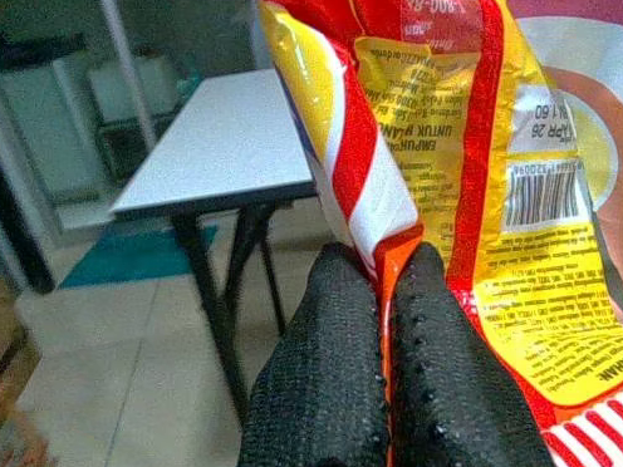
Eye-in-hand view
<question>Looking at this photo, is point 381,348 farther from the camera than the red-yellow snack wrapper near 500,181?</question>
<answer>no</answer>
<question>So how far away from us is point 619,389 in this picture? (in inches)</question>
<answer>approximately 4.0 inches</answer>
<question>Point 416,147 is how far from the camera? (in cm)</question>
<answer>approximately 11.8 centimetres</answer>
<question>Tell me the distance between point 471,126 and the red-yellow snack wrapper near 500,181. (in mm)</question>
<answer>approximately 16 millimetres</answer>
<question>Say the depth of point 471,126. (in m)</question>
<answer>approximately 0.121 metres</answer>
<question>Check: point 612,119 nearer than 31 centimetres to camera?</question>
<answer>yes</answer>
